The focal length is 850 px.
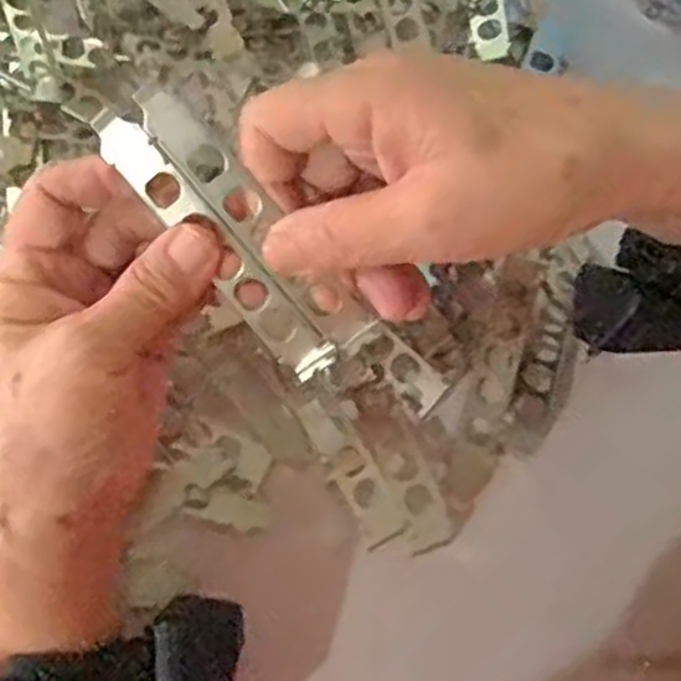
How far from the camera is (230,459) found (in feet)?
1.25

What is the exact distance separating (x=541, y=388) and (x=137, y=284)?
20.3 centimetres

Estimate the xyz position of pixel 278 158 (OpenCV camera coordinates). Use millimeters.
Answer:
(-22, -64, 295)

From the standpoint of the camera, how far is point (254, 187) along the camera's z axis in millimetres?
301

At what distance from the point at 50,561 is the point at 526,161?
0.669 feet

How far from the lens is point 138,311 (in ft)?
0.95

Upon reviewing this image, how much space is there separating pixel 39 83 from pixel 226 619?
0.908 feet

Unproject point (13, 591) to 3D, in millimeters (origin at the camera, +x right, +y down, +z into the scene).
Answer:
(-111, 85, 288)

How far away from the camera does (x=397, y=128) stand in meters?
0.27

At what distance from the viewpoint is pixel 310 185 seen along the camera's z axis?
0.31 m

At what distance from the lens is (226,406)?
0.39 meters

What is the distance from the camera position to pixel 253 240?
1.007ft

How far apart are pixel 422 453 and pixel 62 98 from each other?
25.3 cm

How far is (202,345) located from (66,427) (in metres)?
0.12

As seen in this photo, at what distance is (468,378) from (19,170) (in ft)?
0.78

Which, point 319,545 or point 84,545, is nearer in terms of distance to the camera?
point 84,545

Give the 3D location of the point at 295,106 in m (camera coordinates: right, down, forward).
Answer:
(-0.015, -0.079, 0.279)

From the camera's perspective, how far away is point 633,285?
1.149 feet

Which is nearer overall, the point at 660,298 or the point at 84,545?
the point at 84,545

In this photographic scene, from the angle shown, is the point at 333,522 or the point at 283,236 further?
the point at 333,522

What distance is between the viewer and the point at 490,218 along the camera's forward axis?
0.879 ft

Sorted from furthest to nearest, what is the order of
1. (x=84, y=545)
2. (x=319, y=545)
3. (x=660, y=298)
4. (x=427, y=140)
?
(x=319, y=545)
(x=660, y=298)
(x=84, y=545)
(x=427, y=140)

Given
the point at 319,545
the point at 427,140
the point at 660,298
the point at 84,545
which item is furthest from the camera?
the point at 319,545
